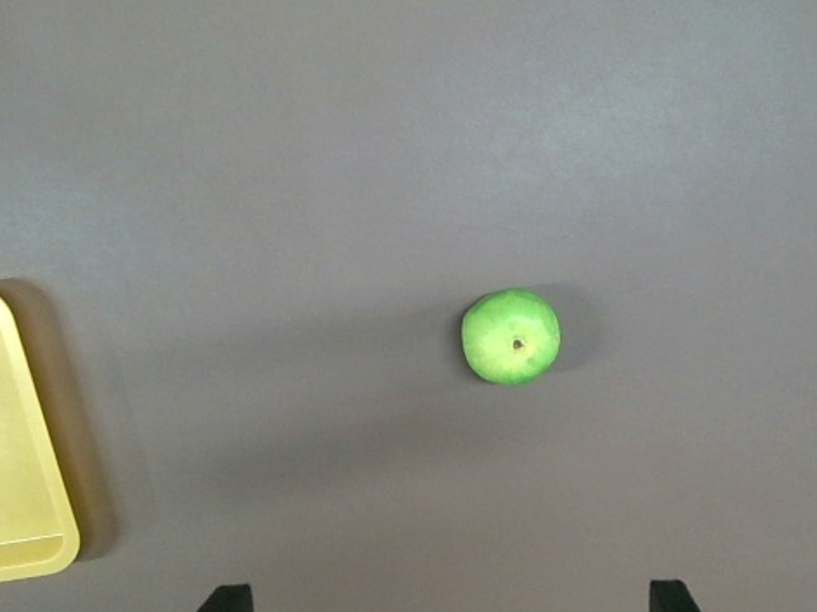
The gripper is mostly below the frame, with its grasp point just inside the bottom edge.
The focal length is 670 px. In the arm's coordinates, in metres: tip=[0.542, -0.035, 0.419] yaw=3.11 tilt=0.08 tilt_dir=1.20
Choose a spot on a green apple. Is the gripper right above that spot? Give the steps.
Green apple: at (510, 330)
Where the gripper would land: (489, 341)
Error right in the picture ≈ 0.016 m
Error up in the picture ≈ 0.010 m
Picture right, in the arm's axes = (cos(yaw), sin(yaw)) = (cos(3.11), sin(3.11)) = (-1.000, 0.032)
Picture up, in the arm's axes = (-sin(yaw), cos(yaw)) = (-0.032, -1.000)
Move = error right × picture right + error up × picture up = 0.016 × (-1.000, 0.032) + 0.010 × (-0.032, -1.000) = (-0.016, -0.009) m
Target = tip + move = (0.542, -0.035) + (-0.016, -0.009) = (0.526, -0.044) m
Length of the move = √((-0.016)² + (-0.009)²) = 0.018 m
Lined up (within 0.02 m)? 0.018 < 0.02, so yes
